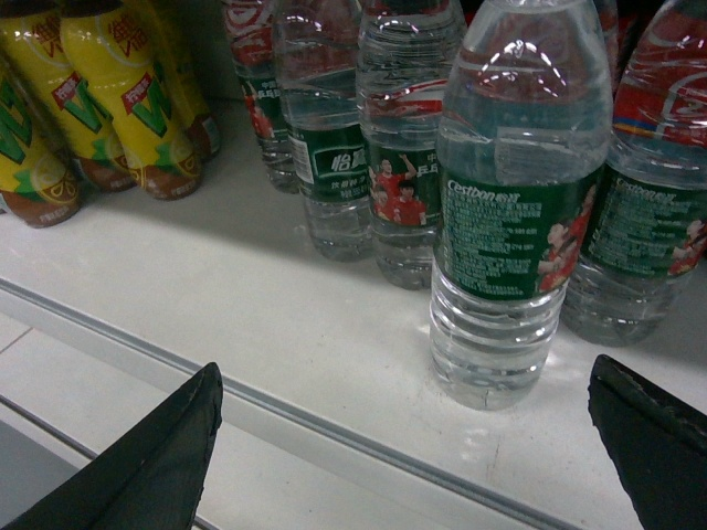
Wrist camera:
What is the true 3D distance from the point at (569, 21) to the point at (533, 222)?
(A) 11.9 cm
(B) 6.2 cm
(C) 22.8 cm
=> B
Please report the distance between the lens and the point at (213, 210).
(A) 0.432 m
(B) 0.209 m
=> A
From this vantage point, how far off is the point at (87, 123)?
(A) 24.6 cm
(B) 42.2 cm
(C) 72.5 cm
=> B
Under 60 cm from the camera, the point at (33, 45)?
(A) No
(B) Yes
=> B
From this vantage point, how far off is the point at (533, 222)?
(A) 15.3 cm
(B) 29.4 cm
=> A
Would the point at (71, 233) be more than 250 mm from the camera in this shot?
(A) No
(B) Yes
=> B
